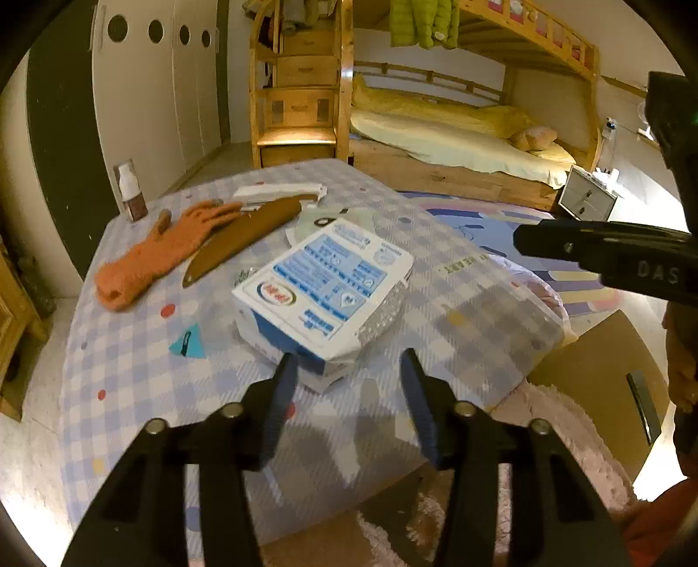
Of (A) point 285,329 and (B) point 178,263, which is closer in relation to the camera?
(A) point 285,329

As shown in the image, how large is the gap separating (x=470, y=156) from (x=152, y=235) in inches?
58.71

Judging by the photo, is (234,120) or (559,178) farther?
(234,120)

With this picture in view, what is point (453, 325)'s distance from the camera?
0.19 m

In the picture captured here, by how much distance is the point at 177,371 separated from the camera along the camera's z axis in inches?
5.81

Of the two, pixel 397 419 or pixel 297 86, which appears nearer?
pixel 397 419

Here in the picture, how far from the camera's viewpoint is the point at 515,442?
0.06m

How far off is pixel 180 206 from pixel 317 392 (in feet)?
1.10

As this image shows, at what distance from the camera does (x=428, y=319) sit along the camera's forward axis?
191 mm

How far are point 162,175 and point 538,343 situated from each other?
177.5 centimetres

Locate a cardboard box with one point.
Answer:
(610, 375)

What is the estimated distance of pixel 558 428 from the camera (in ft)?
0.40

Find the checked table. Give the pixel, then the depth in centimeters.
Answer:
[144, 349], 15.5 centimeters

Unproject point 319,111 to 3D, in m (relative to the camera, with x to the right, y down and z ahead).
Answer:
(-0.173, -1.095, 1.327)

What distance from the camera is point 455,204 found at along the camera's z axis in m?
1.34

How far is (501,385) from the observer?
15.1cm

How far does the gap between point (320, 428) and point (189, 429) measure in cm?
7.9

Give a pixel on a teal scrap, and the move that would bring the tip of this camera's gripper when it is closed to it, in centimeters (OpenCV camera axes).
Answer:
(188, 342), offset (-11.3, -0.1, 3.4)

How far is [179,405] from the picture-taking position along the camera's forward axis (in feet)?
0.43

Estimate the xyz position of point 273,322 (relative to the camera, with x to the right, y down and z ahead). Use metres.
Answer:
(-0.036, 0.013, 0.125)
